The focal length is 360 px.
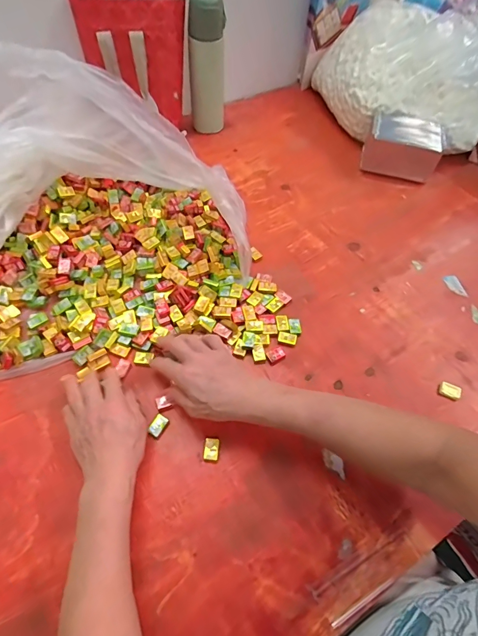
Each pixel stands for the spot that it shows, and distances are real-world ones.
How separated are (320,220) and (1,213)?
51.6 cm

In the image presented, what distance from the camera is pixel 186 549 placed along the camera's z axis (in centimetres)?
38.4

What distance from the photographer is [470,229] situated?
659mm

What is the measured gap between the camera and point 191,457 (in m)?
0.43

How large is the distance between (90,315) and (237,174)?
1.391ft

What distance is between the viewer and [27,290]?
538mm

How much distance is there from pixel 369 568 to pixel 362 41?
36.89 inches

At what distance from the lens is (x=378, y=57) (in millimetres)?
761

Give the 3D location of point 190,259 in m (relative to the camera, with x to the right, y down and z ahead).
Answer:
(-0.076, -0.093, 0.570)

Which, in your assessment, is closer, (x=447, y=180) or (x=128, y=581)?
(x=128, y=581)

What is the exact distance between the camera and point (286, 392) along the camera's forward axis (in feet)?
1.32

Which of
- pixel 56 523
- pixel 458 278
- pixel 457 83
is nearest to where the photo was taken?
pixel 56 523

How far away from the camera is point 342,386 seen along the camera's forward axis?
1.617 ft

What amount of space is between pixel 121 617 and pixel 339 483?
0.838 feet

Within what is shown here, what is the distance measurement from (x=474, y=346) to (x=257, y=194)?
456mm

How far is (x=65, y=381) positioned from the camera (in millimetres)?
447

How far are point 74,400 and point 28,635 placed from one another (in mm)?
220

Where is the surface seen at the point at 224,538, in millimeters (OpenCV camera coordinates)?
(-16, 240, 392)

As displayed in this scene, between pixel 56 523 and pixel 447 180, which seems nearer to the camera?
pixel 56 523

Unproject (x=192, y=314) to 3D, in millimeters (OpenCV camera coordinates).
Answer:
(-68, -5, 521)

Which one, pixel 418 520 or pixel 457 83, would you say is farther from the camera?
pixel 457 83

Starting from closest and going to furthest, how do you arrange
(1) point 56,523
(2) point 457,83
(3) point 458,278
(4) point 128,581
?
(4) point 128,581 → (1) point 56,523 → (3) point 458,278 → (2) point 457,83

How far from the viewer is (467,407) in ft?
1.57
